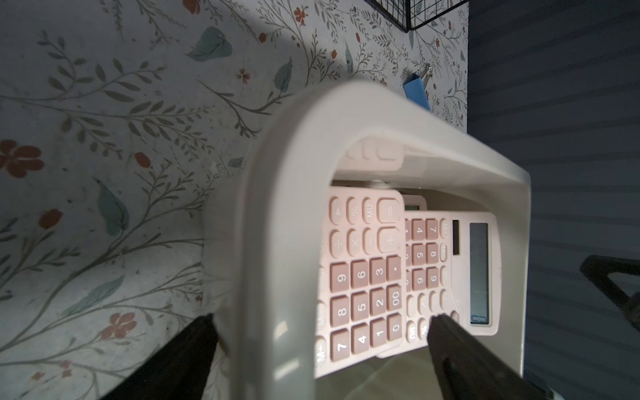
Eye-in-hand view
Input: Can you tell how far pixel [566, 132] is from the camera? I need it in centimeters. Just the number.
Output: 45.3
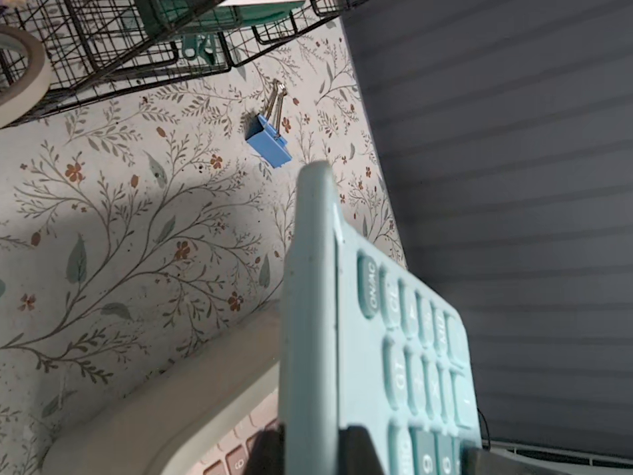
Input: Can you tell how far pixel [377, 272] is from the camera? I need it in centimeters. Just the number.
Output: 13.7
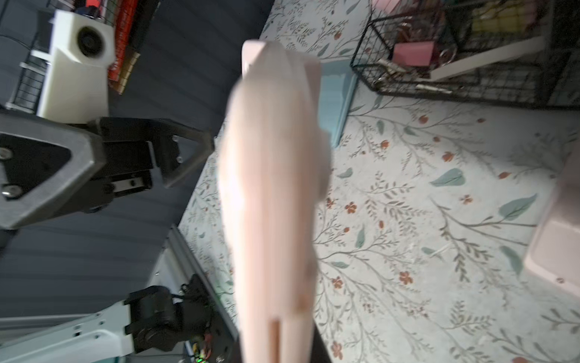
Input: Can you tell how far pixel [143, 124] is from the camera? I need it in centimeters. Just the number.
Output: 22.9
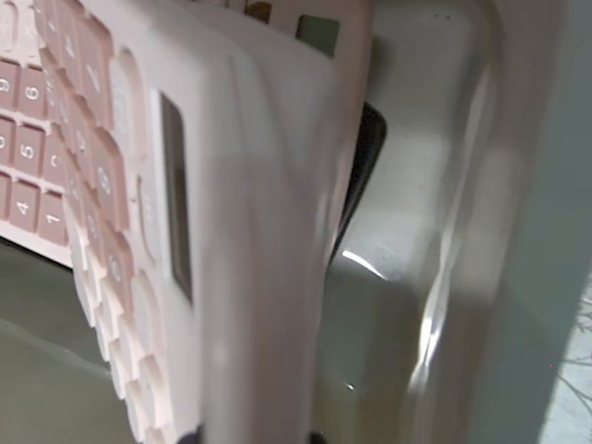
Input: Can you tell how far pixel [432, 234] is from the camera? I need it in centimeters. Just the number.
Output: 24.5
